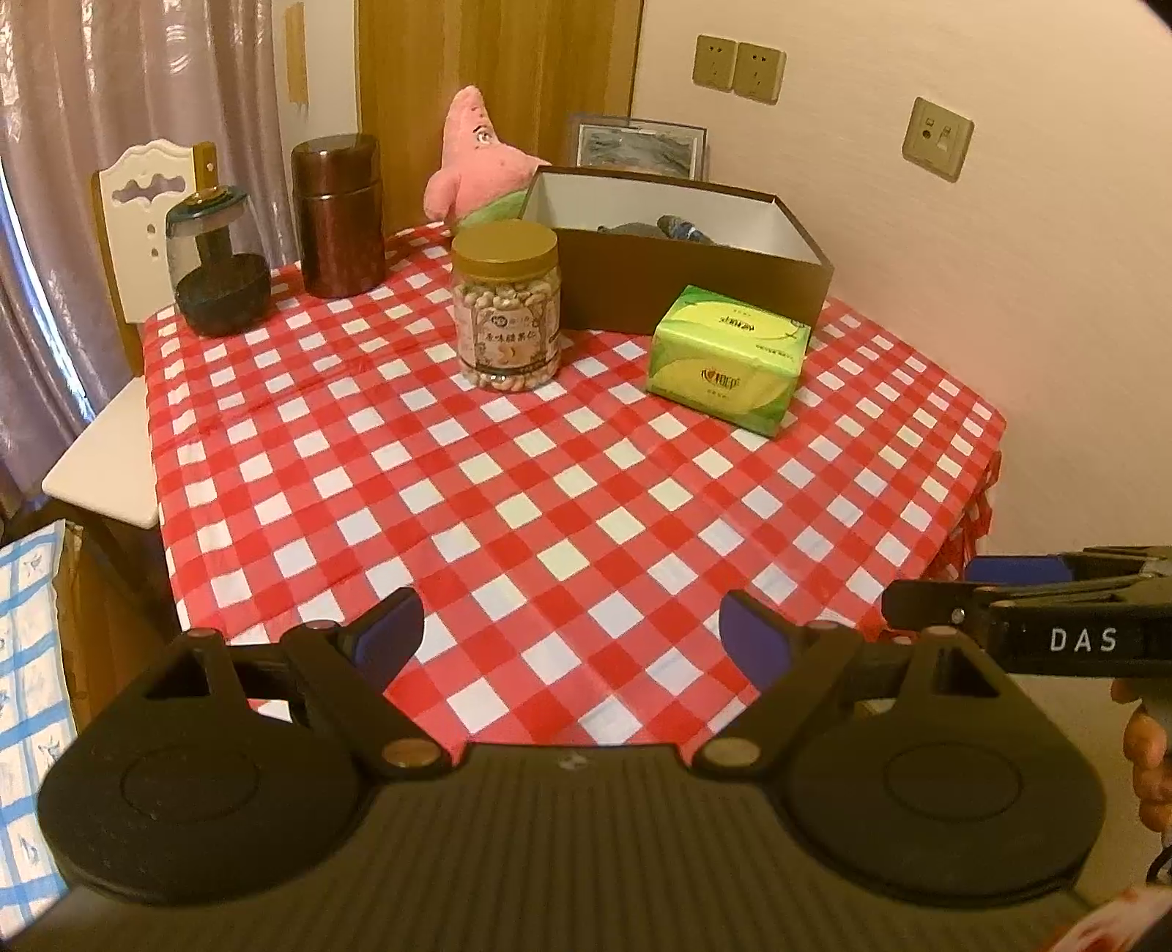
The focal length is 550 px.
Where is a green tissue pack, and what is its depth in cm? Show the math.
Pixel: (729, 359)
Opposite edges: (653, 333), (797, 385)
Size in the image = sqrt((797 - 653)^2 + (385 - 333)^2) = 153 px
Physical size: about 13.3 cm
Distance from the camera = focal length * physical size / size in the image = 550 * 13.3 / 153 = 47.8 cm
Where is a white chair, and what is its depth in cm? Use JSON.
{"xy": [136, 213], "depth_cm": 74.7}
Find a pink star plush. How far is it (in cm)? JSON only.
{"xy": [480, 165], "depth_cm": 64.7}
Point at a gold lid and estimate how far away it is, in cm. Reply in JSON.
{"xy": [505, 252], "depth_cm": 42.7}
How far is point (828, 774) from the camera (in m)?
0.051
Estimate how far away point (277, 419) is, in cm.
45.4
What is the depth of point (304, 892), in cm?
3.4
